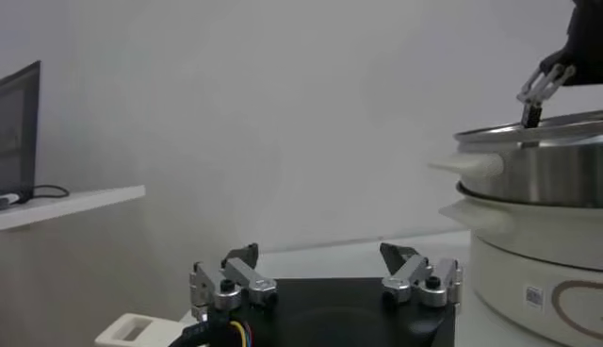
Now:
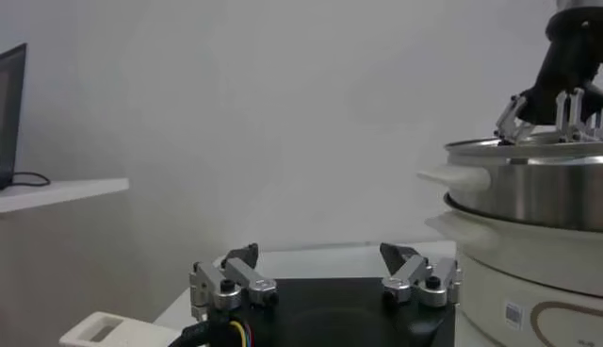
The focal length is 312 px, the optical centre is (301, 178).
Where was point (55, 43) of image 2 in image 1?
[64, 59]
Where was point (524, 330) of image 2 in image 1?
[546, 311]
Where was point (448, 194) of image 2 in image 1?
[460, 183]
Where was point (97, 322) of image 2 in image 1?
[128, 323]
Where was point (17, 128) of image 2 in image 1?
[35, 143]
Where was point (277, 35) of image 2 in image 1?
[280, 37]
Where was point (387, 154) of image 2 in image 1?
[395, 148]
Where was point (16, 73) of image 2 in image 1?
[31, 90]
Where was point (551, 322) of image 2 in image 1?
[574, 302]
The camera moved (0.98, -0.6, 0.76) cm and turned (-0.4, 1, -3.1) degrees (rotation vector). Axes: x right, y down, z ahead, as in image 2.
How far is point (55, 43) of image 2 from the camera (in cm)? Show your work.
In image 1: (64, 59)
Lens distortion: small
With the camera's turn undone = (64, 59) rotated by (0.4, -1, 3.1) degrees = (62, 42)
Disparity in x = 62 - 55 = 7 px, too small to triangulate
Estimated depth ~ 68.4 cm
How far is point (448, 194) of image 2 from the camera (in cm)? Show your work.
In image 1: (460, 183)
Lens distortion: small
With the camera's turn undone = (460, 183) rotated by (0.4, -1, 3.1) degrees = (453, 189)
Disparity in x = 453 - 448 = 5 px, too small to triangulate
Estimated depth ~ 39.1 cm
